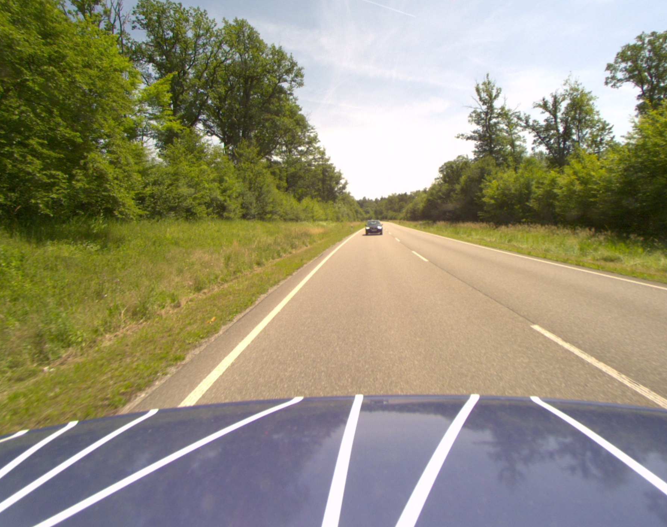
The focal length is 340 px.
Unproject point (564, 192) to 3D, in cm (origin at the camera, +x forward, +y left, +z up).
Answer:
(2440, -1765, 542)

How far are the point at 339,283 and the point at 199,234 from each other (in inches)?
368

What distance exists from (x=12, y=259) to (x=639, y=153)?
22.8 m

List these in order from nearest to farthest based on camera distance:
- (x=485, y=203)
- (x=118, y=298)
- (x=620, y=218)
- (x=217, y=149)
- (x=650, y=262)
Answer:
1. (x=118, y=298)
2. (x=650, y=262)
3. (x=620, y=218)
4. (x=217, y=149)
5. (x=485, y=203)

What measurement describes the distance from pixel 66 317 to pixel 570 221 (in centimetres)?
2850

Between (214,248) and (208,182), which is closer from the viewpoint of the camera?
(214,248)

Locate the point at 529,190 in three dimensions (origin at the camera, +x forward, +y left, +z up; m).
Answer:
(28.61, -17.48, 6.47)

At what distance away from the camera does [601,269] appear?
10.0 meters

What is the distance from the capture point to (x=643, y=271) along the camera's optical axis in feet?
32.8

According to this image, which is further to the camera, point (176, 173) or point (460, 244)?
point (460, 244)

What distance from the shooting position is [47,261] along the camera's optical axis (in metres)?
7.70

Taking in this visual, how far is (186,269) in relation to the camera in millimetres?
10744

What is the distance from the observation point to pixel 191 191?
17.6m

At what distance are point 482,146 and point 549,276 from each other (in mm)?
53613

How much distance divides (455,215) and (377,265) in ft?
138

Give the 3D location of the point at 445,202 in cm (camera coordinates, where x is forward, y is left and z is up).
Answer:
(5603, -1908, 1034)

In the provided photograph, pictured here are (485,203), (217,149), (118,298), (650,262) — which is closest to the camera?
(118,298)

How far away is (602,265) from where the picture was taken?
11292 mm

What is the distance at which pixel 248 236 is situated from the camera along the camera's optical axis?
62.8 ft

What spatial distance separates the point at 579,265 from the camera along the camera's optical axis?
34.7 ft

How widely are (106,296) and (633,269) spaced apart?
47.3 feet

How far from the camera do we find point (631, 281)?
8.08m
